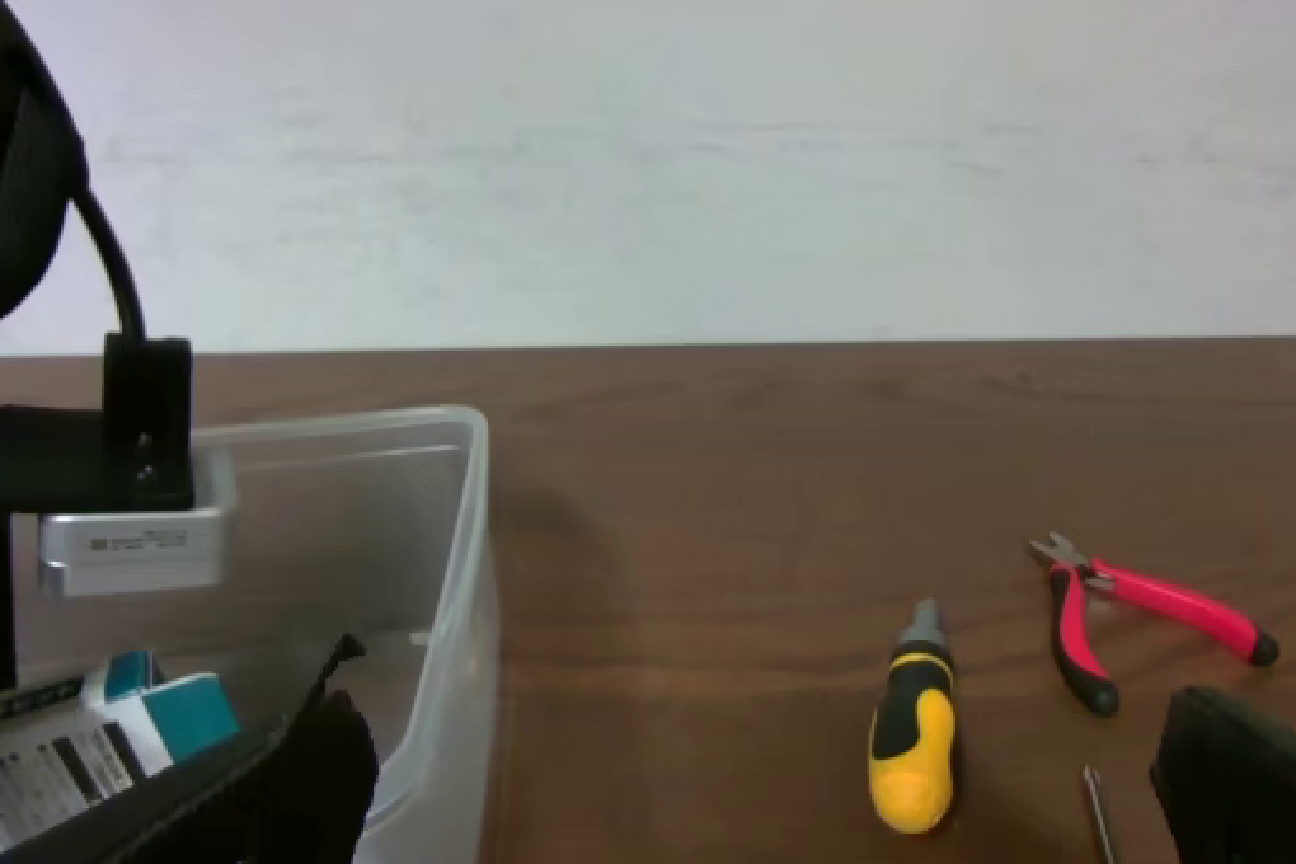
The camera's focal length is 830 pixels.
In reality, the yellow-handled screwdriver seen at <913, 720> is 2.6 centimeters wide.
